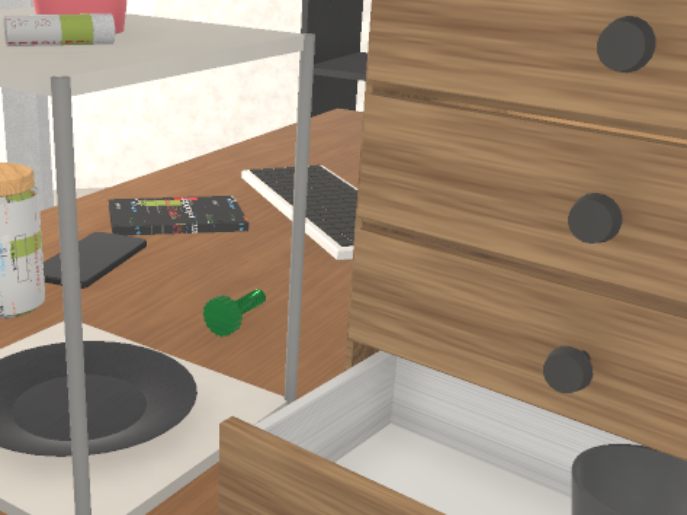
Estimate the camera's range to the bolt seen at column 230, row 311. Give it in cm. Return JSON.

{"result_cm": 86.7}

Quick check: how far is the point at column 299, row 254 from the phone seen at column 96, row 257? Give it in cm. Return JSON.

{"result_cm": 40.8}

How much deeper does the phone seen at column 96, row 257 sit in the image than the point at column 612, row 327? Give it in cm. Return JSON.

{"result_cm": 48.1}

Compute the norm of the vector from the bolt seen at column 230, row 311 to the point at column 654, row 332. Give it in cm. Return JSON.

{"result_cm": 42.9}

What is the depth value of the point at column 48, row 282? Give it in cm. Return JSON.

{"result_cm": 97.5}

